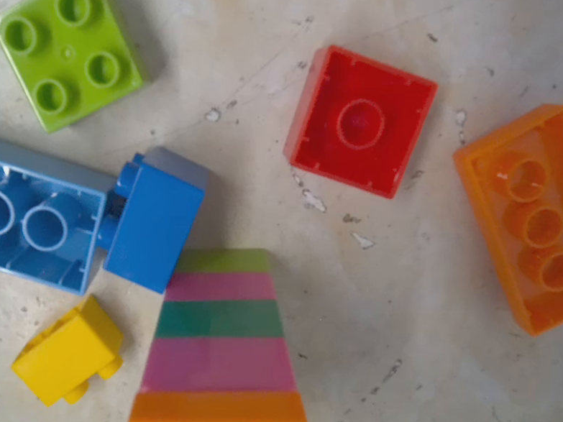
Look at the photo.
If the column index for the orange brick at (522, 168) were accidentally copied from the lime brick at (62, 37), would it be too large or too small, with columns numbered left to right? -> too small
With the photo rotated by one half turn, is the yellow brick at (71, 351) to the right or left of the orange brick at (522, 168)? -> right
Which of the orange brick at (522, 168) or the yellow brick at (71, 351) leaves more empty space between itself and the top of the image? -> the yellow brick
